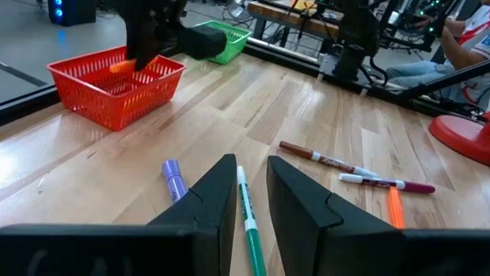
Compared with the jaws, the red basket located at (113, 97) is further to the left in the image.
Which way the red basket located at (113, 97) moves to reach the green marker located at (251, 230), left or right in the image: right.
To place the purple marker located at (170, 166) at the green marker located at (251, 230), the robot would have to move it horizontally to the right in the image.
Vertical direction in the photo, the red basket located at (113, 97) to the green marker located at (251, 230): down.
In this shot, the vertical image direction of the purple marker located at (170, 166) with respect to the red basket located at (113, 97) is down.
